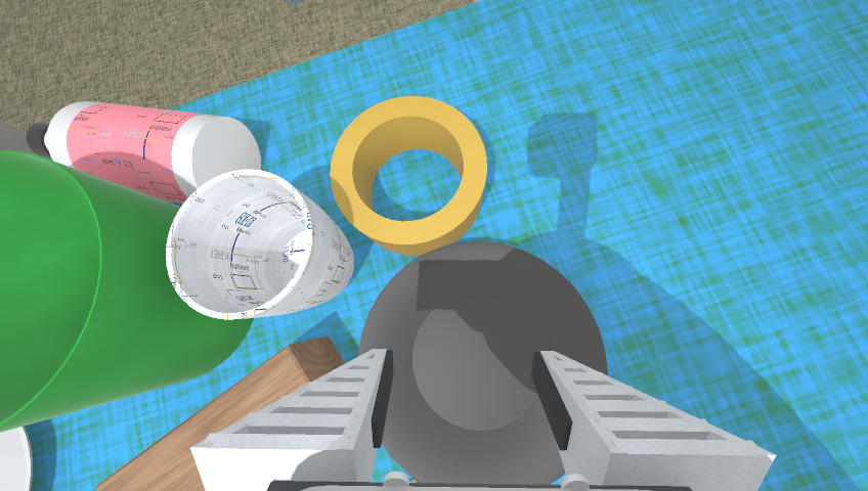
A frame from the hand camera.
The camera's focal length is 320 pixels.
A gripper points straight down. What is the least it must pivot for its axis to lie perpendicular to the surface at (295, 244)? Approx. 1 degree.
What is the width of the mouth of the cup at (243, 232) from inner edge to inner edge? Approx. 7.3 cm.
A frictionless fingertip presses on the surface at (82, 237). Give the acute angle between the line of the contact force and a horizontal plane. Approx. 0 degrees.
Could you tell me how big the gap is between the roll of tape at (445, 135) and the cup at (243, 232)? Approx. 0.8 cm.
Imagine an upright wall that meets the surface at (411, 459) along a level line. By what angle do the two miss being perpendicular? Approx. 21 degrees.
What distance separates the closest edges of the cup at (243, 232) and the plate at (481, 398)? Approx. 2.6 cm.
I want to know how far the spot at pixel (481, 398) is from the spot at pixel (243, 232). Approx. 20.1 cm.
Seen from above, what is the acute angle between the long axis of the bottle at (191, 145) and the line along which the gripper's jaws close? Approx. 9 degrees.
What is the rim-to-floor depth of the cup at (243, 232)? Approx. 8.8 cm.
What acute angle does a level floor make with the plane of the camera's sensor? Approx. 12 degrees.
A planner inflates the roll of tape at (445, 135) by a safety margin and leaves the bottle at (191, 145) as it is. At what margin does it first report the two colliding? Approx. 8.4 cm.
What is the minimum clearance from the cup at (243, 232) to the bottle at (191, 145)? Approx. 3.6 cm.
